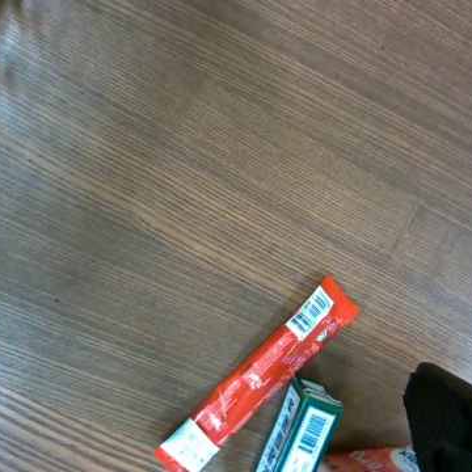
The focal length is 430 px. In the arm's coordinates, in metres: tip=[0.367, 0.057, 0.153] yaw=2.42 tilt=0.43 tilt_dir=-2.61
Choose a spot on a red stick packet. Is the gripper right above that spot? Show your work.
Red stick packet: at (329, 310)
Going straight down, the gripper lands at: (156, 278)
Gap right in the image ~ 0.109 m
Gap up in the image ~ -0.021 m
Image right, in the arm's axes = (cos(yaw), sin(yaw)) = (cos(2.42), sin(2.42)) = (-0.751, 0.661)
Image up, in the arm's axes = (-sin(yaw), cos(yaw)) = (-0.661, -0.751)
Move = gap right * image right + gap up * image up = 0.109 * (-0.751, 0.661) + (-0.021) * (-0.661, -0.751) = (-0.068, 0.088) m
New position = tip + move = (0.367, 0.057) + (-0.068, 0.088) = (0.299, 0.145) m
Length of the move = sqrt((-0.068)**2 + 0.088**2) = 0.111 m
Lined up (within 0.02 m)? 0.111 >= 0.02, so no
